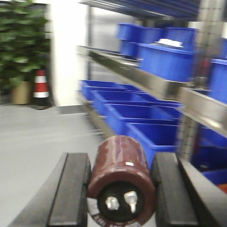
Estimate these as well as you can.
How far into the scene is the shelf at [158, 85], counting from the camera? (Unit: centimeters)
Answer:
about 112.8 centimeters
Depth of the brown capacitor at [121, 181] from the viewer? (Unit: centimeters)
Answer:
about 10.0 centimeters
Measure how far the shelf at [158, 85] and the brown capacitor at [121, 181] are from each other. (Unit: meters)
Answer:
about 1.063 meters
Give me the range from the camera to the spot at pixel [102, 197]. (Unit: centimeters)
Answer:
about 10.0 centimeters
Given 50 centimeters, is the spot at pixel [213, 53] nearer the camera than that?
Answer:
no
